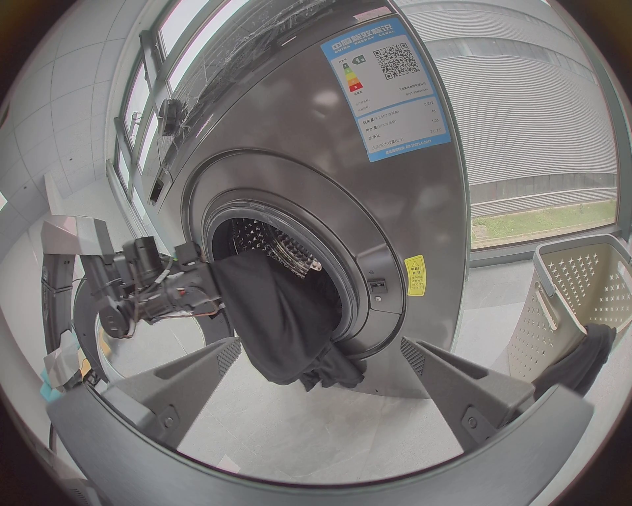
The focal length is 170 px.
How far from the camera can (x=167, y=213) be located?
1.029 feet

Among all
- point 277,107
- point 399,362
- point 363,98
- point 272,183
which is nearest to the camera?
point 363,98

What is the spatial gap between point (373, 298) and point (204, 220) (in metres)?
0.309

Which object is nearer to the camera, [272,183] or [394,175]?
[394,175]

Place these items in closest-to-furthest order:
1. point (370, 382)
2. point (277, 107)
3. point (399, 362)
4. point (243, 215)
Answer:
point (277, 107)
point (243, 215)
point (399, 362)
point (370, 382)

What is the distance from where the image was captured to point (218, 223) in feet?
0.835

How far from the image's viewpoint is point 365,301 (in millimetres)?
222

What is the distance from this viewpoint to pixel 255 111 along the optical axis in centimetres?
13.1

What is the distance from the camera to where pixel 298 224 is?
0.194 metres

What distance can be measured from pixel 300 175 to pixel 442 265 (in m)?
0.166

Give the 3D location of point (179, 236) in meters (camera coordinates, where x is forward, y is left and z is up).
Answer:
(0.342, 0.328, 0.038)

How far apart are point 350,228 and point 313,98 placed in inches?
4.94

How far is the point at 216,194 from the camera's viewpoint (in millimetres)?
226

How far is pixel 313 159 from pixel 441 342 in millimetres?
292

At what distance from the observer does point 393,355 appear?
257 mm

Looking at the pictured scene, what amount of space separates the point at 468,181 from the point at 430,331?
0.194 m

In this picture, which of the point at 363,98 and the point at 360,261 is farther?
the point at 360,261

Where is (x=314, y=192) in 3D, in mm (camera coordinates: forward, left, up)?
(166, 3, 60)

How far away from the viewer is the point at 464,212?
11.4cm

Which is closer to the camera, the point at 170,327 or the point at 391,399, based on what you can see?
the point at 170,327

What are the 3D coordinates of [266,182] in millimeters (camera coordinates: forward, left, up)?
(181, 57, 80)

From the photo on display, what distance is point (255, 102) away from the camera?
4.92 inches

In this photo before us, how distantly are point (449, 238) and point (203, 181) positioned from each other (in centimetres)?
31.8
